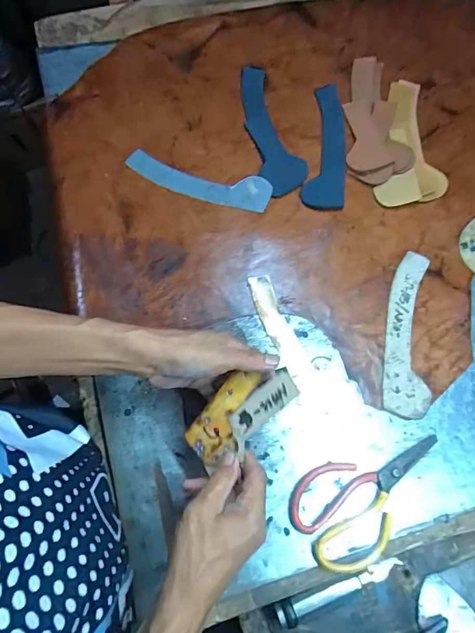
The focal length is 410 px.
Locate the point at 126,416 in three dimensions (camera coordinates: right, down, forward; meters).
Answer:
(-0.125, 0.112, 0.457)

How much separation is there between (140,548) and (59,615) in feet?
0.50

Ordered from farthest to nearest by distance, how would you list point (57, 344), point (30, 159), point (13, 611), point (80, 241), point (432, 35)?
point (30, 159), point (432, 35), point (80, 241), point (57, 344), point (13, 611)

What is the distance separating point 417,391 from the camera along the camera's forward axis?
48.0 centimetres

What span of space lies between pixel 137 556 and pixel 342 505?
0.22 m

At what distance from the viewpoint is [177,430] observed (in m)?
0.46

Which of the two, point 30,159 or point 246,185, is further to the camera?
point 30,159

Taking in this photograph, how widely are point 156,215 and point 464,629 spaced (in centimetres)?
58.6

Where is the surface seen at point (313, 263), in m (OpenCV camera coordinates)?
(0.097, -0.068, 0.524)

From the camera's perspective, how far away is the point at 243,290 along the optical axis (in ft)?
1.68

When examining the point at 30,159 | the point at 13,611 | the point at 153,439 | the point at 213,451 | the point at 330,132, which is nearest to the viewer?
the point at 13,611

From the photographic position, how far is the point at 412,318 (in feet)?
1.66

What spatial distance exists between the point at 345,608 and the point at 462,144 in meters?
0.62

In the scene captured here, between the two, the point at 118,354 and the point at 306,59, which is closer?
the point at 118,354

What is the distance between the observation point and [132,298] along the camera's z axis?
502 mm

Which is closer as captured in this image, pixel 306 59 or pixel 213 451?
pixel 213 451

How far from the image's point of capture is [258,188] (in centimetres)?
55.1

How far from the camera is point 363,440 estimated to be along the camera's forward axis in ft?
1.51

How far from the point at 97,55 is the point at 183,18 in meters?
0.15

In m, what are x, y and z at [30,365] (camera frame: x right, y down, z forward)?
(-0.182, 0.043, 0.358)

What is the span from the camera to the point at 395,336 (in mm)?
498

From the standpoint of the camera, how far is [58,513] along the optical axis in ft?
1.00

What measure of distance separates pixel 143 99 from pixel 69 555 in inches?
22.49
